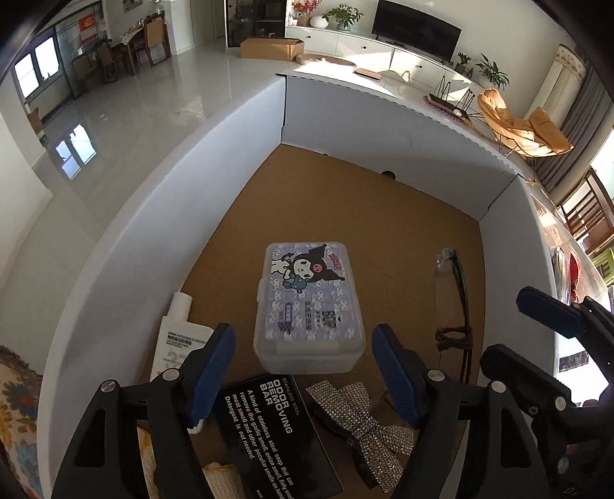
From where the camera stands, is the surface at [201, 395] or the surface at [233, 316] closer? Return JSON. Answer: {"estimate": "surface at [201, 395]"}
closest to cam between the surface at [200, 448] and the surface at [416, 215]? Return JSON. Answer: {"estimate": "surface at [200, 448]"}
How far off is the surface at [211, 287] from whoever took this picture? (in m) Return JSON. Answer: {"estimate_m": 0.18}
